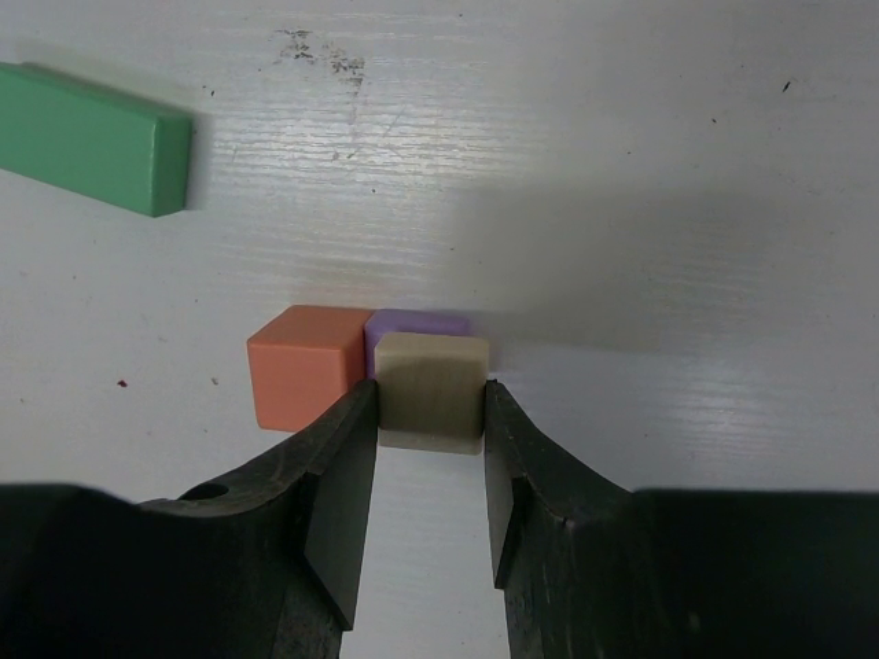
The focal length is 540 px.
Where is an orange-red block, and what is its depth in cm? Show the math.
Location: (306, 357)
Endpoints: (250, 366), (364, 372)
Apparent size = sqrt((364 - 250)**2 + (372 - 366)**2) = 114 px
Actual size ~ 3.2 cm
Distance = focal length * actual size / apparent size = 540 * 3.2 / 114 = 15.2 cm
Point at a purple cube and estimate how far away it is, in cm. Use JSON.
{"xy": [386, 321], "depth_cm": 16.6}
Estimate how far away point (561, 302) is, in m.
0.16
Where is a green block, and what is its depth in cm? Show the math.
Location: (92, 140)
Endpoints: (75, 192), (106, 88)
Apparent size = sqrt((106 - 75)**2 + (192 - 88)**2) = 109 px
Actual size ~ 3.2 cm
Distance = focal length * actual size / apparent size = 540 * 3.2 / 109 = 15.9 cm
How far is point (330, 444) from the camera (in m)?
0.10
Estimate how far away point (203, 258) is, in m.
0.18
